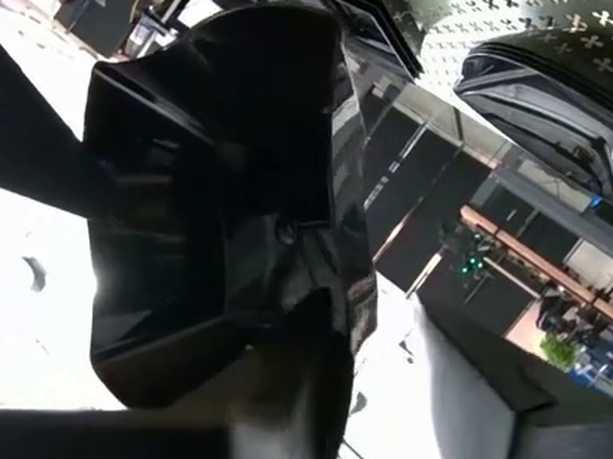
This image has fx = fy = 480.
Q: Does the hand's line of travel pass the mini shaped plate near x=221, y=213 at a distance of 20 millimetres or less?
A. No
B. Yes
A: A
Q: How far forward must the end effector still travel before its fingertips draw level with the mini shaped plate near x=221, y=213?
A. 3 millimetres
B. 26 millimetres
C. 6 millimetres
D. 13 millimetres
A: B
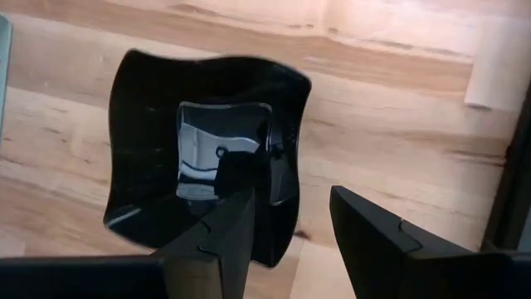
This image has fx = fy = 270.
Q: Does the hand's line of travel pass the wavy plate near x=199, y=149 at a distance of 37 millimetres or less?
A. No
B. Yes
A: A
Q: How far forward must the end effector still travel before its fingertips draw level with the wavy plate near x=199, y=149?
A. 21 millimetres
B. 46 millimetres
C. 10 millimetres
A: B
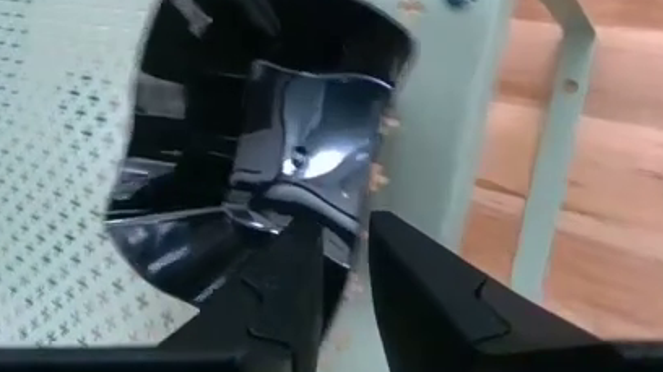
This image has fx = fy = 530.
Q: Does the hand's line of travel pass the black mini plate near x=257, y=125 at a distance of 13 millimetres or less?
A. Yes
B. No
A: B
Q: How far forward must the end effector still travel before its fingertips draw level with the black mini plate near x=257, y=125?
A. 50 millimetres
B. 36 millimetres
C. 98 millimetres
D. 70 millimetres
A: B
